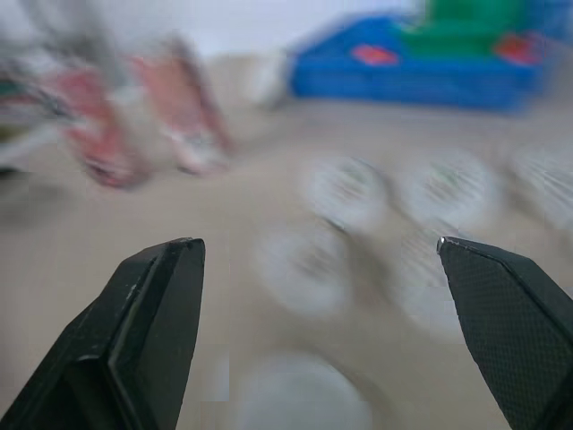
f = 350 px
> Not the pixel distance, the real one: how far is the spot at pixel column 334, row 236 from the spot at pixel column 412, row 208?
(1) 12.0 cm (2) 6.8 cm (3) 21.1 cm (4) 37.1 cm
(2) 6.8 cm
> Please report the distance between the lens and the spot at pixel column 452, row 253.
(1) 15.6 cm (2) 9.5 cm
(2) 9.5 cm
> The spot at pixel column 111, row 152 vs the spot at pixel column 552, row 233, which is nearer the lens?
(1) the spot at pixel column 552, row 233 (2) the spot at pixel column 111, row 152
(1) the spot at pixel column 552, row 233
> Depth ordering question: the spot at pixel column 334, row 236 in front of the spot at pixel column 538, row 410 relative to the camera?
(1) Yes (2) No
(2) No
